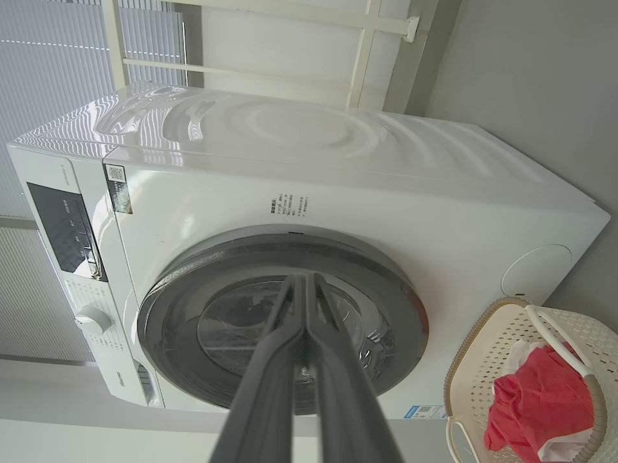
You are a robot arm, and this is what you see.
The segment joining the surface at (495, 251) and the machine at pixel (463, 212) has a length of 9.1cm.
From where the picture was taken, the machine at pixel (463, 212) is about 43.0cm away.
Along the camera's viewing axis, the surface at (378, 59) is 122.3cm out.
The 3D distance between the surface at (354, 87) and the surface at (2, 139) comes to 139.8cm.
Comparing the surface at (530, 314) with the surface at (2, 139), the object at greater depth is the surface at (2, 139).
